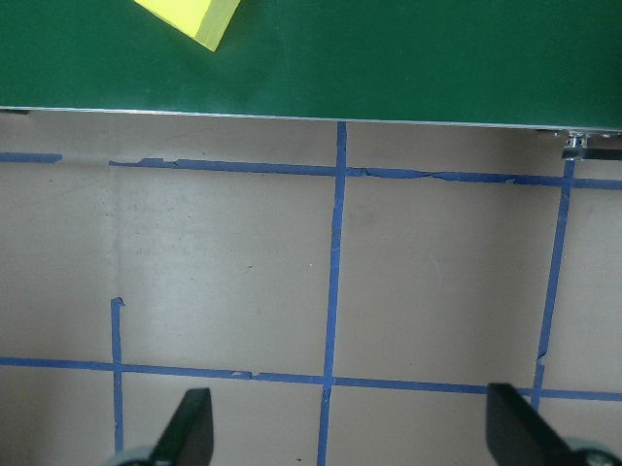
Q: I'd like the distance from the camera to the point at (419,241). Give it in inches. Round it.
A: 19
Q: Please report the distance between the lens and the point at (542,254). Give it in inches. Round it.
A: 19
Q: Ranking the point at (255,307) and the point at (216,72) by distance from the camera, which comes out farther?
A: point at (255,307)
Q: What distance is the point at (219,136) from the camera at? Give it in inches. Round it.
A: 19
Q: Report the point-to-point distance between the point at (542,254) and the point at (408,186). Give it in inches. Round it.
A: 6
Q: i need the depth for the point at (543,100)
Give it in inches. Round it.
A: 16
